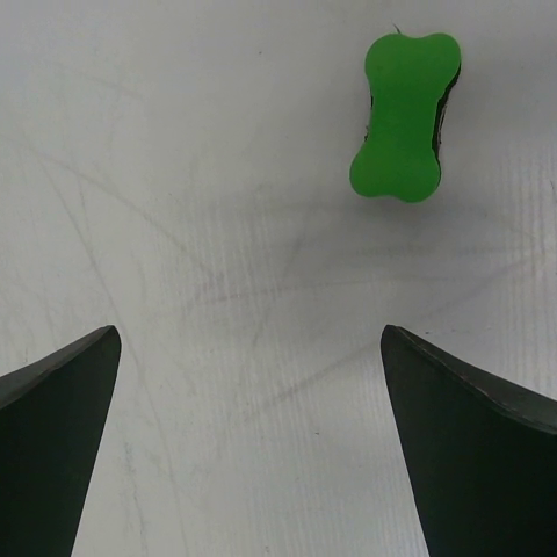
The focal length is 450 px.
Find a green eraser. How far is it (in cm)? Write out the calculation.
Position in the image: (412, 72)
Edges: (394, 197), (416, 38)
Size in pixels = sqrt((416 - 394)**2 + (197 - 38)**2) = 161 px
Physical size ~ 6.9 cm
Depth = focal length * physical size / size in pixels = 450 * 6.9 / 161 = 19.3 cm
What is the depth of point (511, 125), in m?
0.205
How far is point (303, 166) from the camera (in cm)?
24.5
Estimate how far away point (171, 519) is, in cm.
32.6
